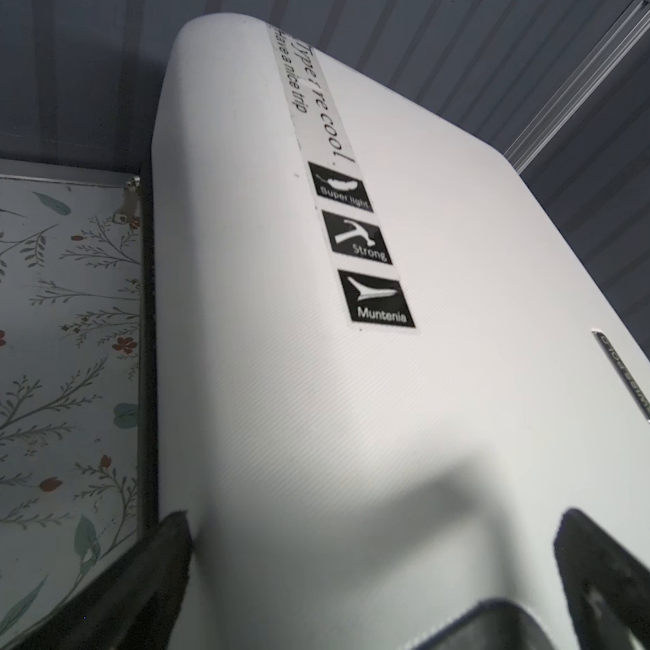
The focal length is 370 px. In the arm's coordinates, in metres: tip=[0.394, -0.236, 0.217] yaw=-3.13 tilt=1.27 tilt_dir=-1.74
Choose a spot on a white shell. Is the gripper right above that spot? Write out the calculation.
White shell: pixel (415, 389)
Going straight down, the gripper lands at: (370, 534)
Gap right in the picture: about 0.010 m
Gap up in the picture: about 0.037 m
Picture right, in the arm's axes = (cos(yaw), sin(yaw)) = (cos(-3.13), sin(-3.13)) = (-1.000, -0.012)
Picture up, in the arm's axes = (-sin(yaw), cos(yaw)) = (0.012, -1.000)
Move = gap right * picture right + gap up * picture up = 0.010 * (-1.000, -0.012) + 0.037 * (0.012, -1.000) = (-0.010, -0.037) m
Goal = tip + move = (0.394, -0.236) + (-0.010, -0.037) = (0.384, -0.273) m
Length of the move = sqrt((-0.010)^2 + (-0.037)^2) = 0.038 m
Lined up (within 0.02 m)? 0.038 >= 0.02, so no
